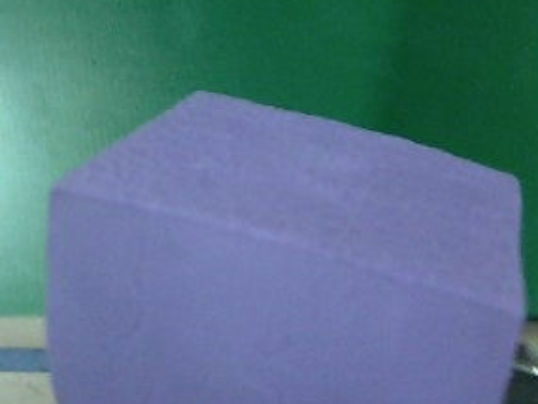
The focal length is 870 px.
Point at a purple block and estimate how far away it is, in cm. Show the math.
Position in the image: (285, 291)
Edges: (50, 319), (521, 319)
Span in the image = 521 - 50 = 471 px
Real span ≈ 6.3 cm
Depth = focal length × real span / span in the image = 870 × 6.3 / 471 = 11.6 cm
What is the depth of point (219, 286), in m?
0.12
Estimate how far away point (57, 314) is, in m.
0.12
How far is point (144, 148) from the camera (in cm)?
13.4
